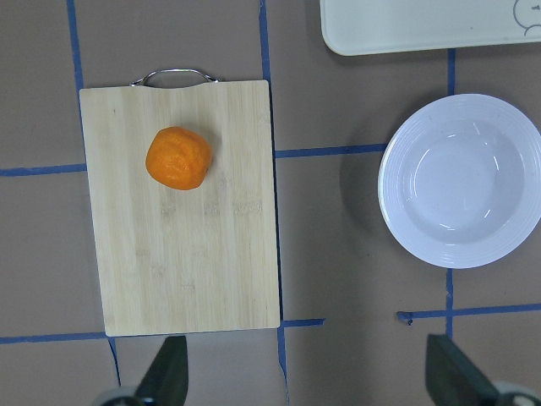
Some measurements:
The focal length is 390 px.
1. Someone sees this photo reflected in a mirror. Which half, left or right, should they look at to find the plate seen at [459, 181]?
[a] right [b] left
[b]
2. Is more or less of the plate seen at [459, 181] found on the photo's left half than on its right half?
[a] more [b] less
[b]
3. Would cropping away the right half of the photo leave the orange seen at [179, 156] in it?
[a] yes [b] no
[a]
